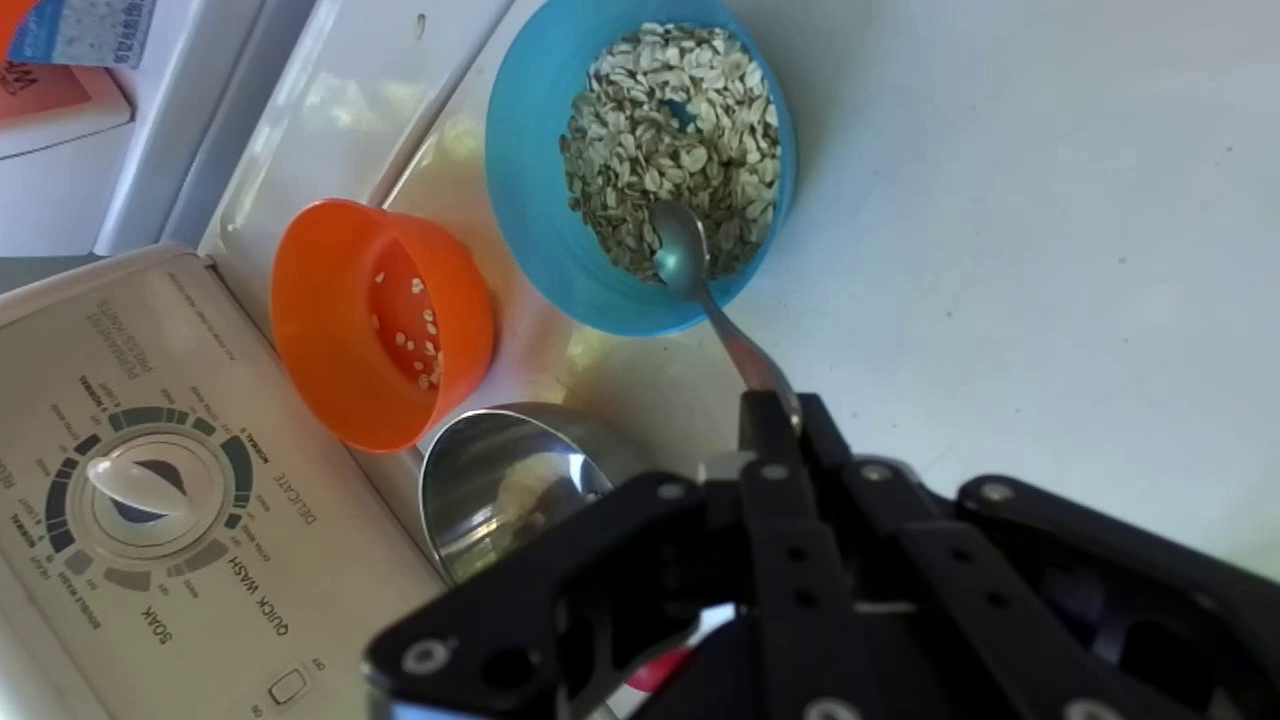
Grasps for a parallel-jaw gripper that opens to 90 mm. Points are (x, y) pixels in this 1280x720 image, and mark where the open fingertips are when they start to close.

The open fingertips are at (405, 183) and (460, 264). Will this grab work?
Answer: No

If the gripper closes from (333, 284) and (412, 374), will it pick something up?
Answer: No

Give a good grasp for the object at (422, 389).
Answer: [[403, 333], [442, 452]]

